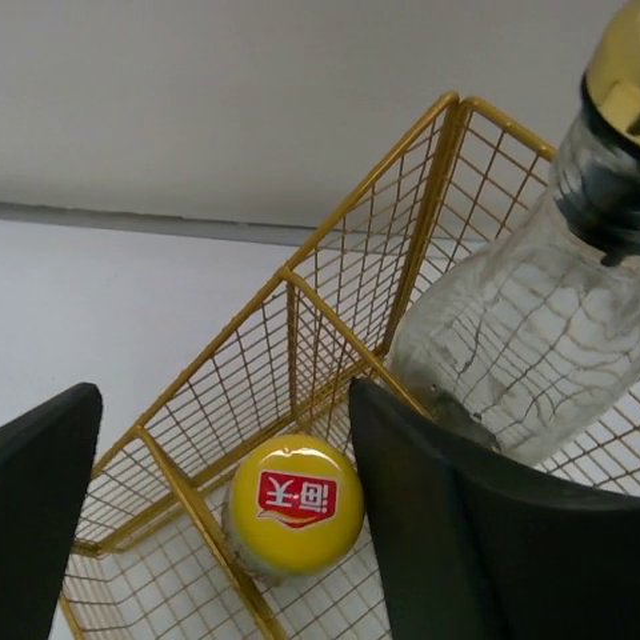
end effector tip to the basket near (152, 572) distance (inches): 9.3
